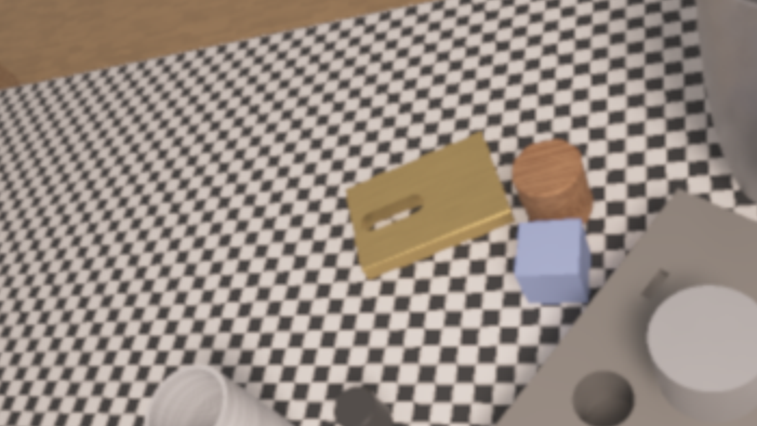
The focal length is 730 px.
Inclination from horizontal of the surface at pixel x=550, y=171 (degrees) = 0
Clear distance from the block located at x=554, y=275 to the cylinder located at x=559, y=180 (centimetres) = 1.0
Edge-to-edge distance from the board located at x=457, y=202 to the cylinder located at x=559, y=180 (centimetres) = 0.7
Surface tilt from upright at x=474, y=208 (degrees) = 90
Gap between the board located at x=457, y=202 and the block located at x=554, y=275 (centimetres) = 2.5
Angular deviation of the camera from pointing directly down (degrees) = 42
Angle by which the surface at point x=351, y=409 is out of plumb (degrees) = 90
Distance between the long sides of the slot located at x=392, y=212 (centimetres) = 1.5
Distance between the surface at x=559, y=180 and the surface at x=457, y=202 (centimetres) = 7.4
